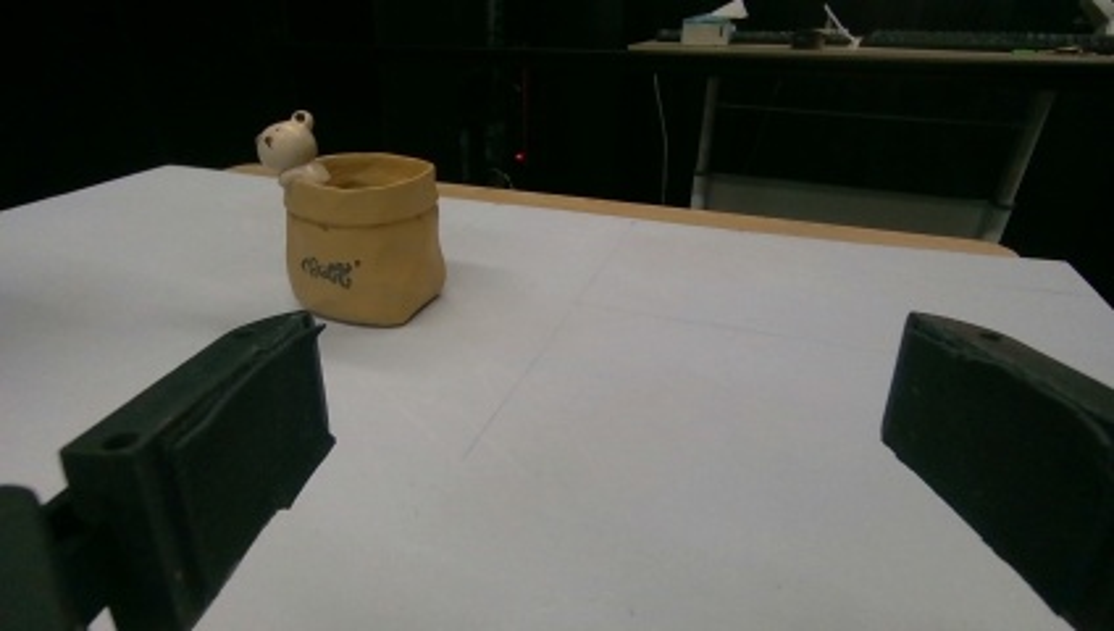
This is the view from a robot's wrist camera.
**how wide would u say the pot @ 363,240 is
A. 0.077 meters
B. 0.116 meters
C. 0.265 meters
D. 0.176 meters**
A. 0.077 meters

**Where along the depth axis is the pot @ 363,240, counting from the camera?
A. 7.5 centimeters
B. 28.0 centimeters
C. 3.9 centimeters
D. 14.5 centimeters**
B. 28.0 centimeters

